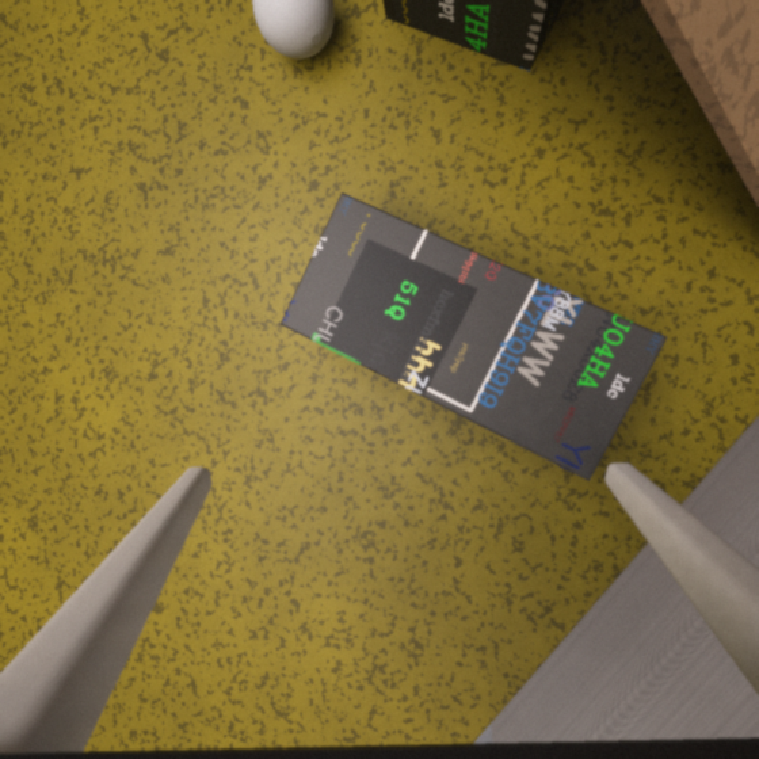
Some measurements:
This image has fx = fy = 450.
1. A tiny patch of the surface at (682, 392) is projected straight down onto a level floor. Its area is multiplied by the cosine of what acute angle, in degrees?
0°
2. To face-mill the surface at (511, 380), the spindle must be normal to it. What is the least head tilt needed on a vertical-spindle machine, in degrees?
0°
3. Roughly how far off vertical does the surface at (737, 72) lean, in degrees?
48°
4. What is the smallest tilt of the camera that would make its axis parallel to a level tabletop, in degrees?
80°
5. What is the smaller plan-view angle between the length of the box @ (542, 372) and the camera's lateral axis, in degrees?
27°
